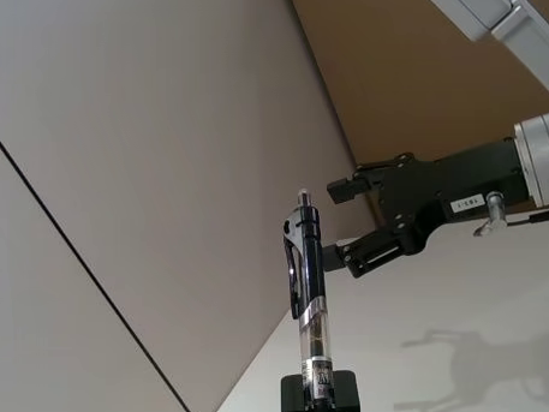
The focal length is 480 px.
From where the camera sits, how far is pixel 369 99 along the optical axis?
0.82 metres

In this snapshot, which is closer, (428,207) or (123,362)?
(428,207)

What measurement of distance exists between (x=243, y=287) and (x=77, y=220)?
0.25 metres

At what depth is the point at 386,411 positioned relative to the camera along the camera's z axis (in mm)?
465

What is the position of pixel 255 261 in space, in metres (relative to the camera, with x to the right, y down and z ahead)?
(-0.027, 0.079, 0.676)

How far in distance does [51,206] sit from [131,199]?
8.9 cm

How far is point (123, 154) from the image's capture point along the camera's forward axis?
53.4cm

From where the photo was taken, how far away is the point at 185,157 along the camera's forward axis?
60.2cm

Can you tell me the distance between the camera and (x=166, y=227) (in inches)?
22.26

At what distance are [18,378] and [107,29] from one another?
1.213 ft

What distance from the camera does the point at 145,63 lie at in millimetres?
575

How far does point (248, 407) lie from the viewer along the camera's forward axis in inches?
21.73

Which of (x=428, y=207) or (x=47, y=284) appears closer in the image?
(x=428, y=207)

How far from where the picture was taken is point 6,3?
46.1cm

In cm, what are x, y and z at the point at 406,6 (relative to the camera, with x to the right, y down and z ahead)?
(19.6, -29.5, 70.4)

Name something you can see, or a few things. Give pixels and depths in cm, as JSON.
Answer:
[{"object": "pen", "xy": [308, 297], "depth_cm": 17.7}]

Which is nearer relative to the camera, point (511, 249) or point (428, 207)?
point (428, 207)

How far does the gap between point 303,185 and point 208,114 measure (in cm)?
21.8
